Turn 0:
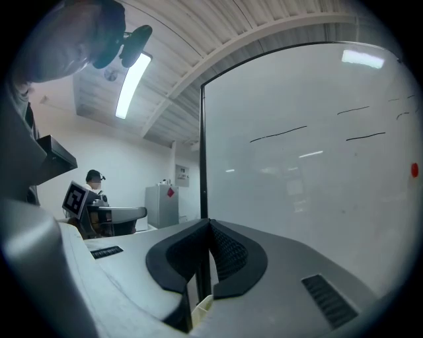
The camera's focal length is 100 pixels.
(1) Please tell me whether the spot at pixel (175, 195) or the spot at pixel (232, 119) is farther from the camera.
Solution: Looks like the spot at pixel (175, 195).
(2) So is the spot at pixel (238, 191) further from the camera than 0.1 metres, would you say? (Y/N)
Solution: Y
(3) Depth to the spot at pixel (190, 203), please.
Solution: Maybe 3.06 metres.
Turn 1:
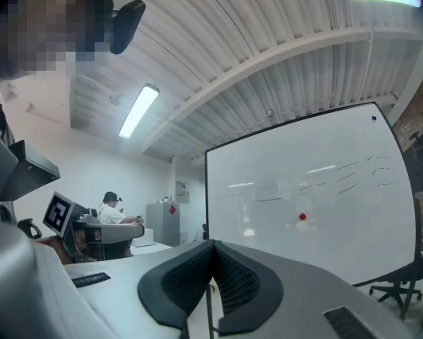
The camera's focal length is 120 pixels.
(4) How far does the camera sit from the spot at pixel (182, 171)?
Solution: Maybe 3.85 metres.
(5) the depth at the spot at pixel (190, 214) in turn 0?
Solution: Roughly 2.94 metres.
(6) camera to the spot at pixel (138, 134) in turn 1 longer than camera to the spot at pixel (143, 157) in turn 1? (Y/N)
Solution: N
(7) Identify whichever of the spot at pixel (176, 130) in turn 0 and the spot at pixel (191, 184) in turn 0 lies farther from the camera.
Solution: The spot at pixel (191, 184) in turn 0 is deeper.
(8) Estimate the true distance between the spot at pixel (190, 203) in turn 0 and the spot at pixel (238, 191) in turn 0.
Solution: Estimated: 3.13 metres.
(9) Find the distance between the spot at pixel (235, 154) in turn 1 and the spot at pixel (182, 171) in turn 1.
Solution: About 3.21 metres.
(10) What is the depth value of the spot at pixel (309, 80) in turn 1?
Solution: Approximately 1.46 metres.
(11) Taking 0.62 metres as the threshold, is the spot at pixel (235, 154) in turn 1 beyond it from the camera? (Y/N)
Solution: Y
